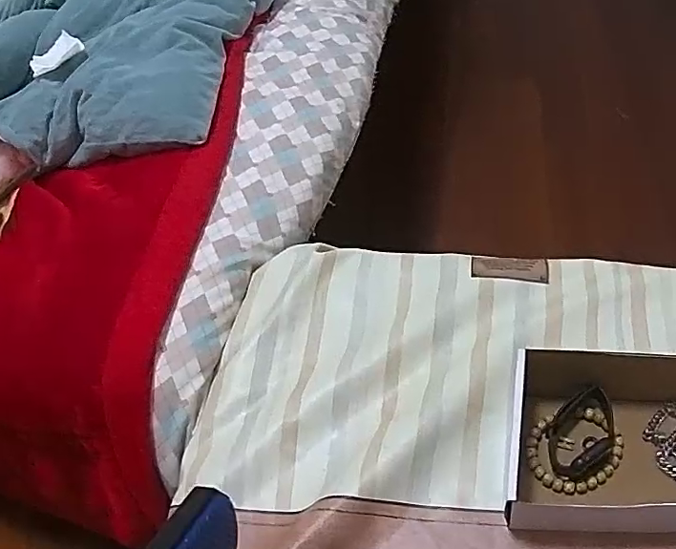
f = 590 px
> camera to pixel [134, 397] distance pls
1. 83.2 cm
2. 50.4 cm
2.
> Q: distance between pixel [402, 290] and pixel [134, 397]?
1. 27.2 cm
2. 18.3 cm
1.
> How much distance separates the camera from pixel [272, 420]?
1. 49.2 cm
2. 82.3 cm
1.
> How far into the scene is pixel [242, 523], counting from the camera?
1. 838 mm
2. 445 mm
2.
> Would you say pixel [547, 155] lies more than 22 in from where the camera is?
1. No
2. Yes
2.
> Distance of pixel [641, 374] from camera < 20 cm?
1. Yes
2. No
2.
